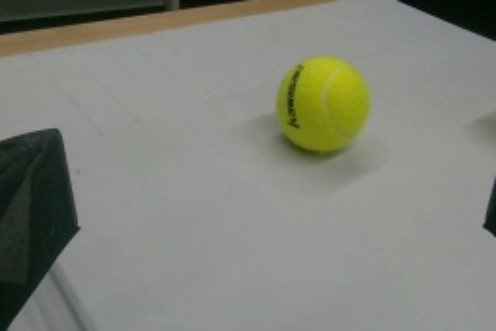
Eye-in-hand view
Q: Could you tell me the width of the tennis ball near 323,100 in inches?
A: 2.4 inches
